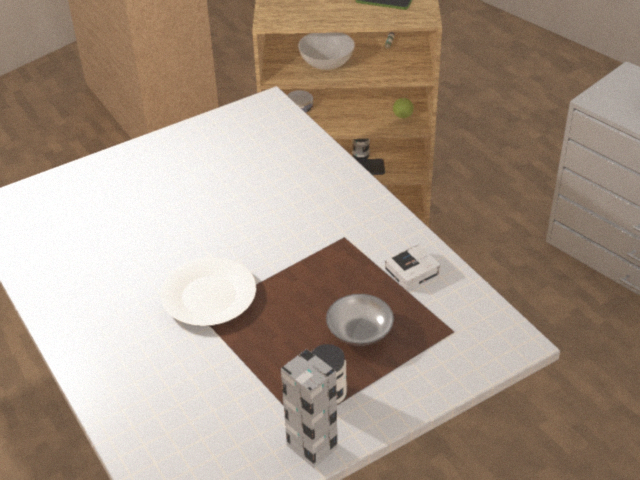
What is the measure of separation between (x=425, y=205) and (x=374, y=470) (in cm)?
89.1

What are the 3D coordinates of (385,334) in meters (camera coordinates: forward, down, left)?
(1.931, 0.180, -0.125)

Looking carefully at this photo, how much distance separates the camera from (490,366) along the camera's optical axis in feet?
6.287

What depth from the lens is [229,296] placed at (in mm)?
2060

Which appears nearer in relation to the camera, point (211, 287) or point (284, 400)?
point (284, 400)

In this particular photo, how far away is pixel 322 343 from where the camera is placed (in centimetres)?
196.6

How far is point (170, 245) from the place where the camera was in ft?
7.167

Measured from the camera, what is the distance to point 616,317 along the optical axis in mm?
3213

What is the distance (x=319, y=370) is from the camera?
164.5 cm

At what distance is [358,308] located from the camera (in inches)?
79.33

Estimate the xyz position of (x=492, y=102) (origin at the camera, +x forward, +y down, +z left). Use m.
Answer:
(4.087, -0.555, -0.696)

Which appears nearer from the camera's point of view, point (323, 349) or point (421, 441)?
point (323, 349)

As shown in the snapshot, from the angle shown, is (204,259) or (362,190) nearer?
(204,259)

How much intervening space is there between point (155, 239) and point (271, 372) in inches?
18.22

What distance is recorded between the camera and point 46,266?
2.145 meters

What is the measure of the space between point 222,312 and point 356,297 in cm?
26.9

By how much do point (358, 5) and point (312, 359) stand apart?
4.865ft

